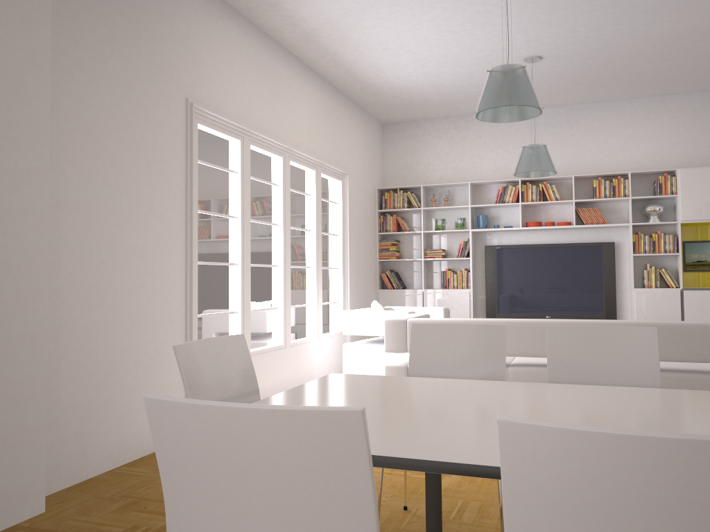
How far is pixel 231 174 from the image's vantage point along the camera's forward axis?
5262 mm

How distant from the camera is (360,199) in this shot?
27.0 ft

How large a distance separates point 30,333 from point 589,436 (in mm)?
2886

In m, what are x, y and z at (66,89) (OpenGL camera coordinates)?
(-1.65, 0.94, -3.53)

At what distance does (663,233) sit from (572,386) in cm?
625

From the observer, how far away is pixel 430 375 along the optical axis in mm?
3037

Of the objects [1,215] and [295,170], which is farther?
[295,170]

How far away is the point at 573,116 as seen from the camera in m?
8.32

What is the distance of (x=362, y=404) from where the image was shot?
2.11 m

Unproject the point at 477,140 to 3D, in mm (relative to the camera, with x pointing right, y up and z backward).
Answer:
(1743, 1599, -8756)

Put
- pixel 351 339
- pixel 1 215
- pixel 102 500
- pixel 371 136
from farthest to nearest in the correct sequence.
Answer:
pixel 371 136, pixel 351 339, pixel 102 500, pixel 1 215

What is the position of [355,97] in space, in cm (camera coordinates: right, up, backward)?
(0, 200, -788)

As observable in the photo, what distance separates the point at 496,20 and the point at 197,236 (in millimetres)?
3310

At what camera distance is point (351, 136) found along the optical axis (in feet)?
26.0

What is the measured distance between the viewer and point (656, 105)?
26.2 feet

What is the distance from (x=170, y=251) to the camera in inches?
173

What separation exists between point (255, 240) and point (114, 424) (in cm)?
224

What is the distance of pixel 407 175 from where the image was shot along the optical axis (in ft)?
29.8

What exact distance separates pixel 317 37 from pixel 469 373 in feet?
13.4

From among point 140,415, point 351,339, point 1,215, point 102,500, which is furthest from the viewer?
point 351,339

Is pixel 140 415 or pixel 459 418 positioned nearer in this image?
pixel 459 418

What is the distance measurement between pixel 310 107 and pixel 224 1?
69.8 inches

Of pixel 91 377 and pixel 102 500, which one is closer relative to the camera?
pixel 102 500
